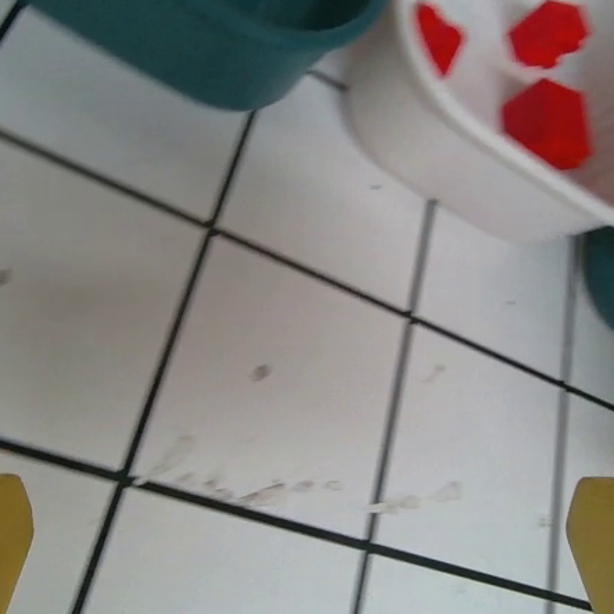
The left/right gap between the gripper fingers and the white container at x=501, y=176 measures 9 cm to the right.
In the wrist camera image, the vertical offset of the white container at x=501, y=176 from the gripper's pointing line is 2 cm up.
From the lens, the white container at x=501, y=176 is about 23 cm away.
